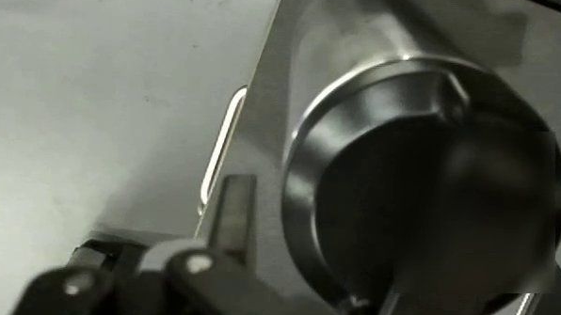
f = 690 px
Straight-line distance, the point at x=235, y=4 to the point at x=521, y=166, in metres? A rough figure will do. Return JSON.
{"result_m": 1.16}
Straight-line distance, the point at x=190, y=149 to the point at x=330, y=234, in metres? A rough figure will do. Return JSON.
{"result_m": 1.20}
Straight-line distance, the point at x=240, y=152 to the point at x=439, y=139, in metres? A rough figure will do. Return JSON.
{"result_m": 0.25}
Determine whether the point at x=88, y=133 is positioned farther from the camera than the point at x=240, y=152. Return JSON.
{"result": true}
